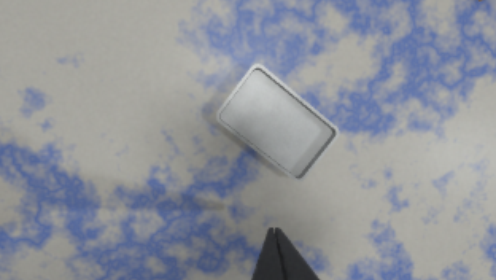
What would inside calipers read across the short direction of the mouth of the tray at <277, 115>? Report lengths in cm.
3.8
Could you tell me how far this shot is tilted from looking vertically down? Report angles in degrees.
6
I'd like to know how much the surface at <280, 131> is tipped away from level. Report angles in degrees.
0
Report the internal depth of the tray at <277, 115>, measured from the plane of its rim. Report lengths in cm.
0.8
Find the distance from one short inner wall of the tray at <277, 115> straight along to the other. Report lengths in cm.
6.3
